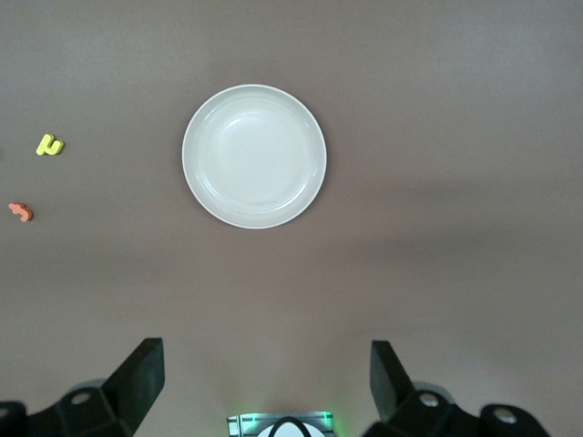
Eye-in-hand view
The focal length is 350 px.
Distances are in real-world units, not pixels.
* **pixel (86, 325) to pixel (107, 234) dist:** 7 inches
* **nearest pick (pixel (113, 128), pixel (86, 325)):** Pixel (113, 128)
* **lens-to-pixel (401, 269) distance:** 22 inches
* **pixel (107, 234) observed depth:** 21 inches
* **range to pixel (504, 289):** 23 inches
* **pixel (557, 343) distance to camera:** 24 inches
* **pixel (325, 277) camera depth:** 22 inches
